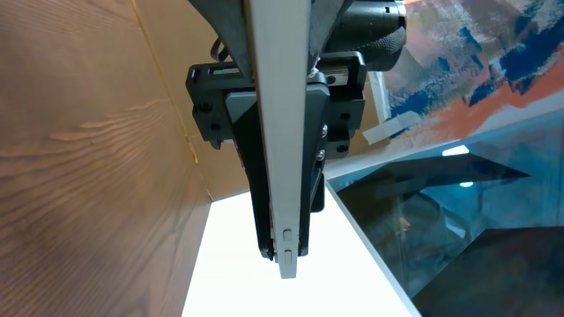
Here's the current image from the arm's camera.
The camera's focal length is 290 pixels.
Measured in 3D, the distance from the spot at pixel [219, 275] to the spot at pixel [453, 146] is 81.7 cm.
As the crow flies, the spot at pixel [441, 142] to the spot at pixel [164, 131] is 83.5 cm.
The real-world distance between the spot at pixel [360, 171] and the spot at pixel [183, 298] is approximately 62.9 cm.
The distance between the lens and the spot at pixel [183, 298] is 51.6 cm.
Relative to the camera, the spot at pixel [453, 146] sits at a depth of 92.7 cm.
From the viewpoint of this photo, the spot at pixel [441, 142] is 92.6 cm away.
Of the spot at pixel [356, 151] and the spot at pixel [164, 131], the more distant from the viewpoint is the spot at pixel [356, 151].
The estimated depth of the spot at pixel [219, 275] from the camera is 56.0 cm.
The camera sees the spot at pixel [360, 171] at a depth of 92.5 cm.
